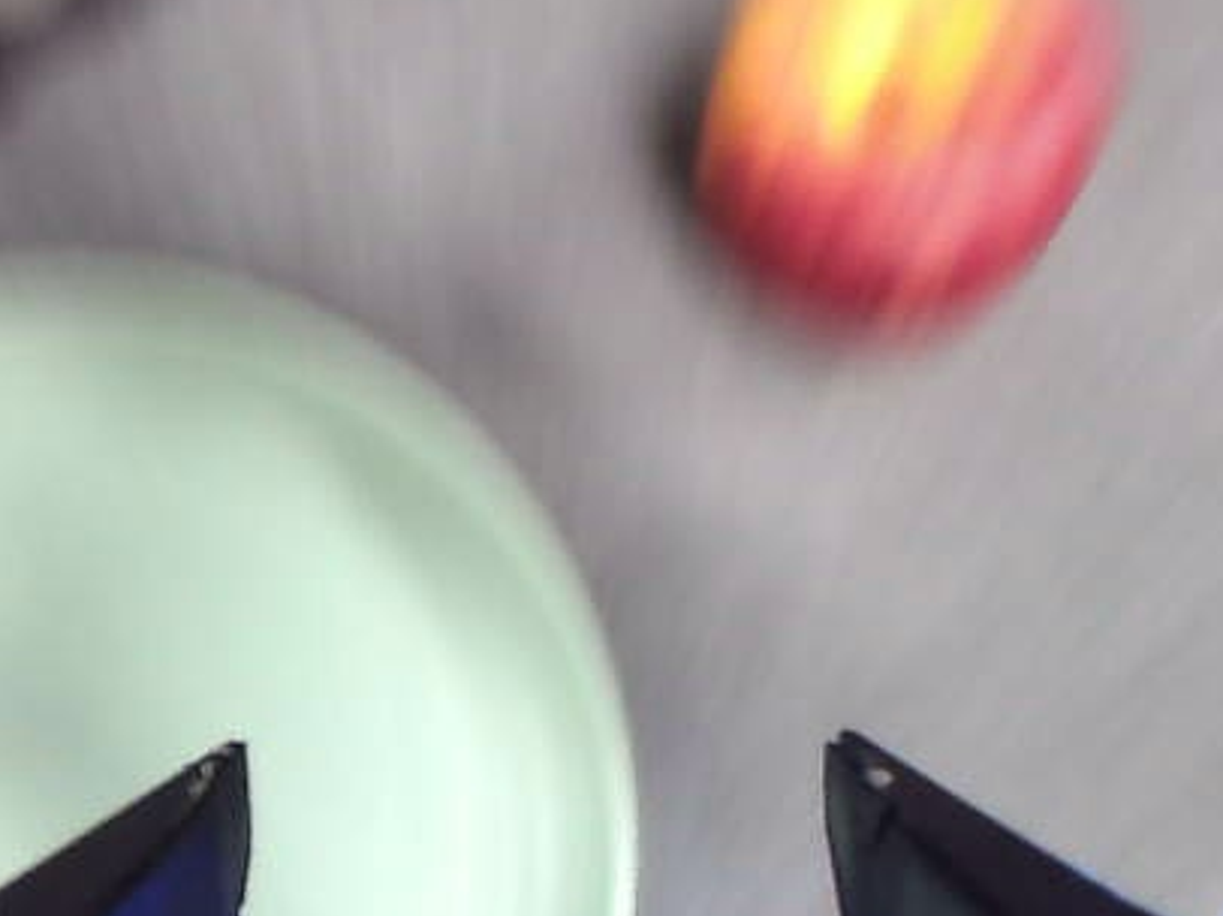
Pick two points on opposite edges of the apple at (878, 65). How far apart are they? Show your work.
Actual size: about 6.5 cm
Endpoints: (734, 17), (1102, 140)
Apparent size = sqrt((1102 - 734)^2 + (140 - 17)^2) = 388 px
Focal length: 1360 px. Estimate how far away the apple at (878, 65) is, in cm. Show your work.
Depth = focal length * actual size / apparent size = 1360 * 6.5 / 388 = 22.8 cm
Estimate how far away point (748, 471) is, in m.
0.28
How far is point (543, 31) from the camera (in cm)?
29.3
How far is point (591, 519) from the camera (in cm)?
27.3
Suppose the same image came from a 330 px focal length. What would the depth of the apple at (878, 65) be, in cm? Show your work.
Depth = focal length * actual size / apparent size = 330 * 6.5 / 388 = 5.5 cm
